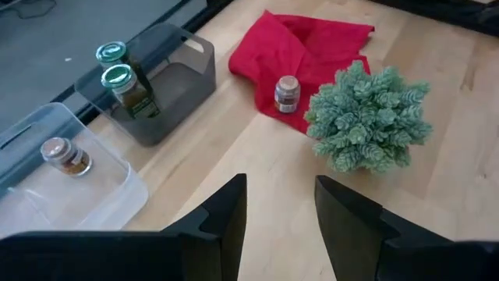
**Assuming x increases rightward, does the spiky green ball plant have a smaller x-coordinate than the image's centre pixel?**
no

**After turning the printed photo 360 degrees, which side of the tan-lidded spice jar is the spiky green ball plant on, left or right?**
right

